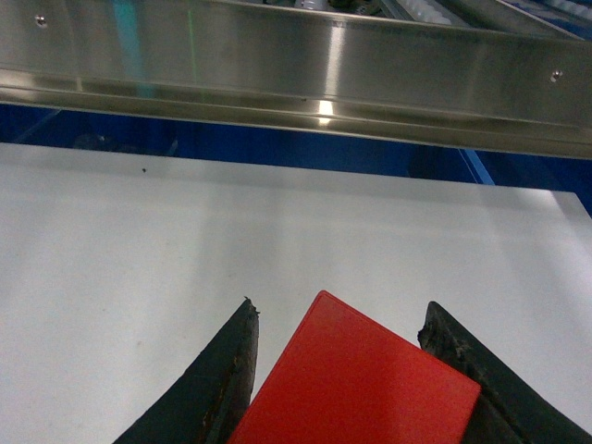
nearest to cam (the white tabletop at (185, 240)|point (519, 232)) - The white tabletop at (185, 240)
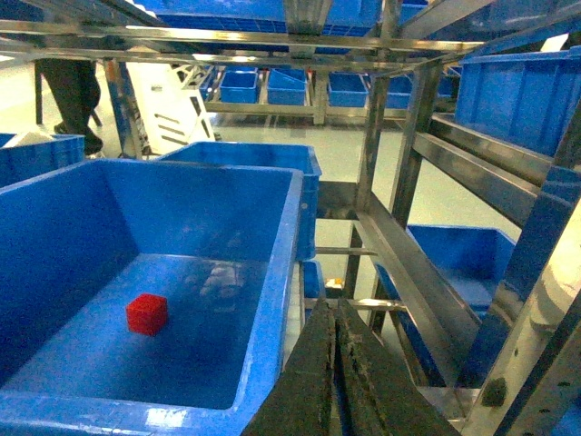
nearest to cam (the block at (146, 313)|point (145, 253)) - The block at (146, 313)
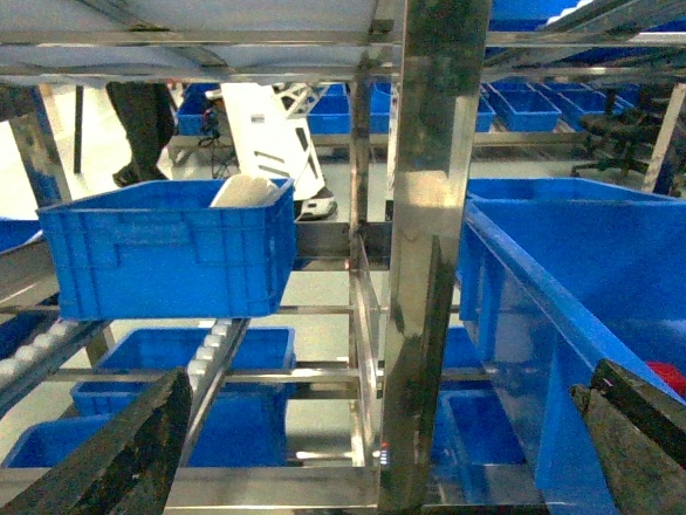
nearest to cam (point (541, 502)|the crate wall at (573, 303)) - The crate wall at (573, 303)
